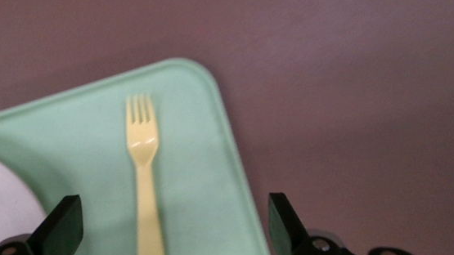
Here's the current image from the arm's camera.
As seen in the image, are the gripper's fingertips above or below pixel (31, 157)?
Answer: Below
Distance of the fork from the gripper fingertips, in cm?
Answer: 10.9 cm
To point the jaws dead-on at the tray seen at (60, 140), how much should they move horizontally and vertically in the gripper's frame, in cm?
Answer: Left by 10.1 cm, then up by 0.1 cm
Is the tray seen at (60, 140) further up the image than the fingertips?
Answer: Yes
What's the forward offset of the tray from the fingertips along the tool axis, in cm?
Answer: 10.0 cm
